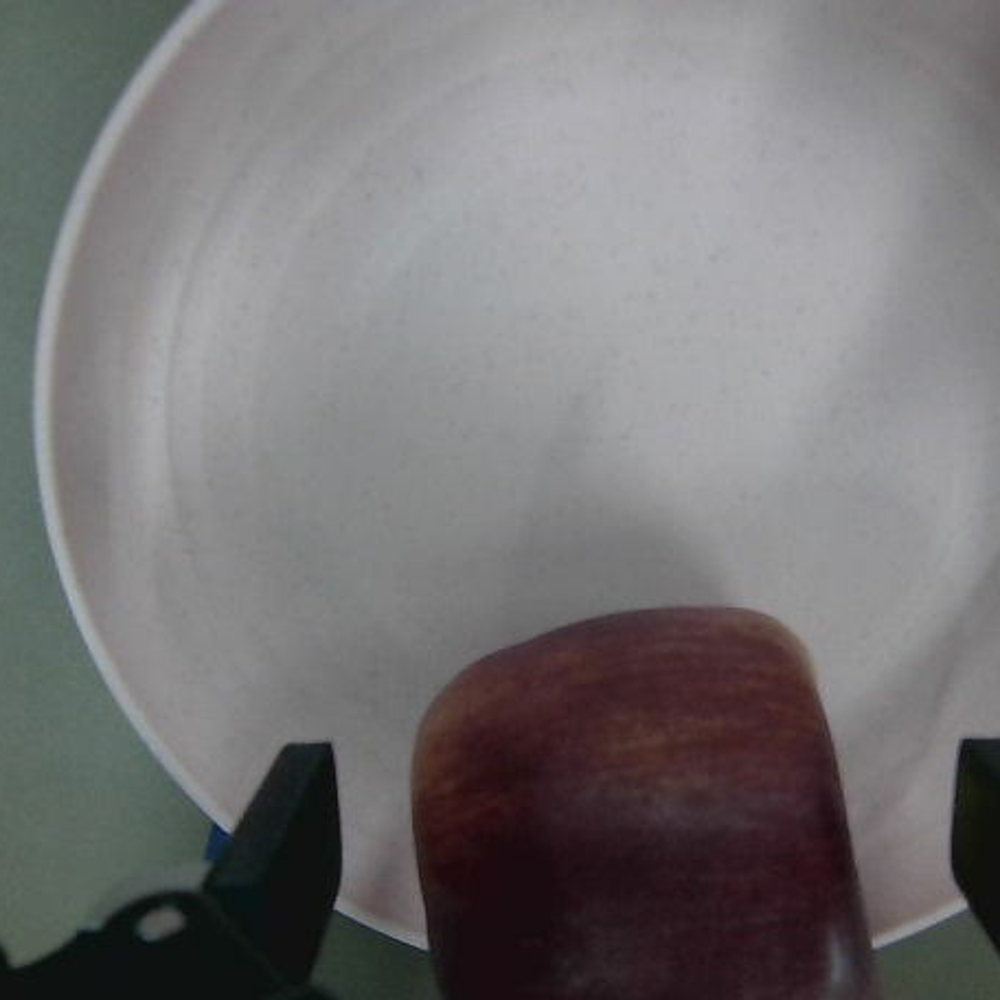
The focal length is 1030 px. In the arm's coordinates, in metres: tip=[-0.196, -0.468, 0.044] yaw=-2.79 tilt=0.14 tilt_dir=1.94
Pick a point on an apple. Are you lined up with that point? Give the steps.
Apple: pixel (641, 876)
Where the gripper would land: (642, 771)
Offset right in the image ≈ -0.002 m
Offset up in the image ≈ 0.004 m
Image right, in the arm's axes = (cos(yaw), sin(yaw)) = (cos(-2.79), sin(-2.79)) = (-0.939, -0.344)
Image up, in the arm's axes = (-sin(yaw), cos(yaw)) = (0.344, -0.939)
Move = offset right × image right + offset up × image up = -0.002 × (-0.939, -0.344) + 0.004 × (0.344, -0.939) = (0.003, -0.003) m
New position = tip + move = (-0.196, -0.468) + (0.003, -0.003) = (-0.193, -0.471) m
Length of the move = √(0.003² + (-0.003)²) = 0.004 m
Lined up (within 0.02 m)? 0.004 < 0.02, so yes
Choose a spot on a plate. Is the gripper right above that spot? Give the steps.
Plate: pixel (479, 323)
Where the gripper would land: (642, 771)
Offset right in the image ≈ -0.027 m
Offset up in the image ≈ 0.064 m
Image right, in the arm's axes = (cos(yaw), sin(yaw)) = (cos(-2.79), sin(-2.79)) = (-0.939, -0.344)
Image up, in the arm's axes = (-sin(yaw), cos(yaw)) = (0.344, -0.939)
Move = offset right × image right + offset up × image up = -0.027 × (-0.939, -0.344) + 0.064 × (0.344, -0.939) = (0.047, -0.051) m
New position = tip + move = (-0.196, -0.468) + (0.047, -0.051) = (-0.149, -0.519) m
Length of the move = √(0.047² + (-0.051)²) = 0.069 m
Lined up (within 0.02 m)? 0.069 ≥ 0.02, so no
